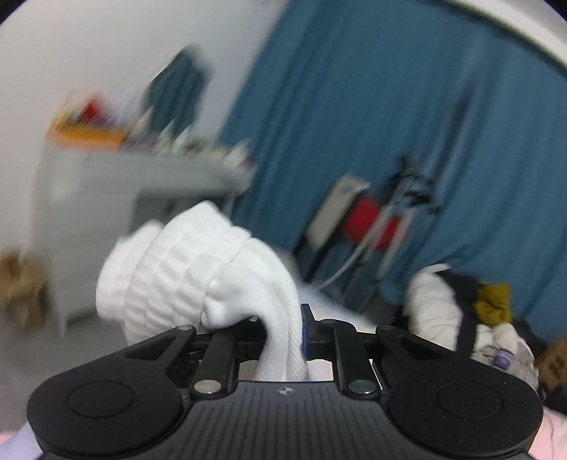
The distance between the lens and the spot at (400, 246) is 1.49 meters.
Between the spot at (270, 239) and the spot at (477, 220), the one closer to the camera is the spot at (477, 220).
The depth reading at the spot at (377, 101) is 1.38 meters.
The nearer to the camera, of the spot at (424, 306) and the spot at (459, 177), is the spot at (424, 306).
